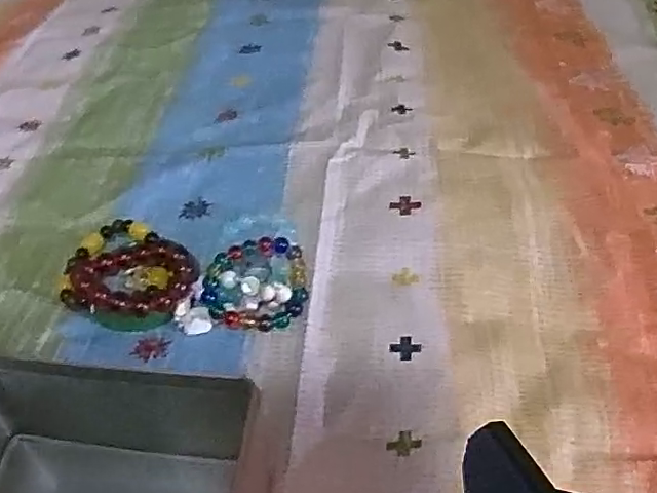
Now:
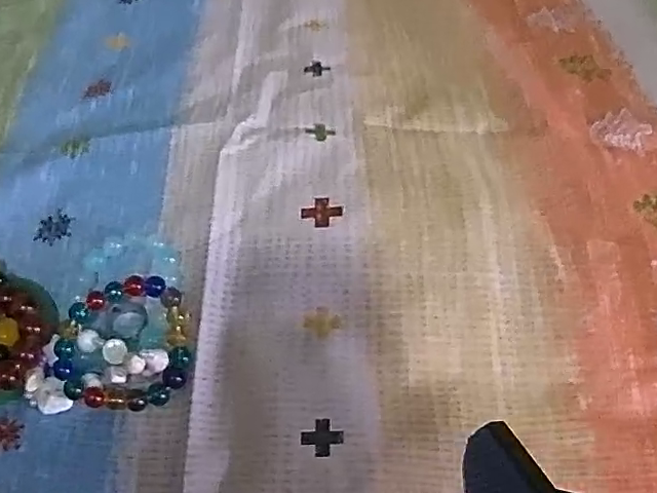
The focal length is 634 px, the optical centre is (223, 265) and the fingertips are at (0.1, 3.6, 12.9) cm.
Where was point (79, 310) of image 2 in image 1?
[222, 258]
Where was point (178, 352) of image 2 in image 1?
[298, 290]
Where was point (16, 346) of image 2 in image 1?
[168, 284]
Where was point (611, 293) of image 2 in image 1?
[624, 270]
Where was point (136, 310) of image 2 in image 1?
[262, 266]
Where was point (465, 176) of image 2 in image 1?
[513, 186]
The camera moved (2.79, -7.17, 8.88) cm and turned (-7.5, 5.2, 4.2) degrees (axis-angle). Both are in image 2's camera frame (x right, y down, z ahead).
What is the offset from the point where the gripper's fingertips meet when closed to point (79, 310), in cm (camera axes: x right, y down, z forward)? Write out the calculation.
Same point in image 1: (222, 258)
Lens distortion: small
With the camera's turn undone = (222, 258) rotated by (7.5, -5.2, -4.2) degrees = (160, 176)
Disparity in y = 176 − 310 = -134 px
Pixels from centre = 176 − 265 = -89 px
Depth = (focal length × move down − pixels from centre × move ahead) ÷ disparity = (634 × (-7.17) − (-89) × 8.88) ÷ (-134) = (-4545.78 − (-790.32)) ÷ (-134) = -3755.46 ÷ (-134) = 28.0 cm
Right of the camera ≈ -6.5 cm
Down from the camera ≈ 2.1 cm
Offset = (right, down, depth) − fingertips = (-6.5, 2.1, 28.0) − (0.1, 3.6, 12.9) = (-6.6, -1.5, 15.1) cm
Is that point where the fingertips would close? no
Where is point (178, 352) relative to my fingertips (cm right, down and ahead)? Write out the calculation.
Same point in image 1: (298, 290)
Lens distortion: small
With the camera's turn undone = (298, 290) rotated by (7.5, -5.2, -4.2) degrees = (239, 204)
Disparity in y = 204 − 352 = -148 px
Pixels from centre = 204 − 265 = -61 px
Depth = (focal length × move down − pixels from centre × move ahead) ÷ disparity = (634 × (-7.17) − (-61) × 8.88) ÷ (-148) = (-4545.78 − (-541.68)) ÷ (-148) = -4004.1 ÷ (-148) = 27.1 cm
Right of the camera = (x − centre x) × depth ÷ focal length = (178 − 223) × 27.1 ÷ 634 = -1.9 cm
Down from the camera = (y − centre y) × depth ÷ focal length = (352 − 265) × 27.1 ÷ 634 = 3.7 cm
Offset = (right, down, depth) − fingertips = (-1.9, 3.7, 27.1) − (0.1, 3.6, 12.9) = (-2.0, 0.1, 14.2) cm
Is that point where the fingertips would close? no
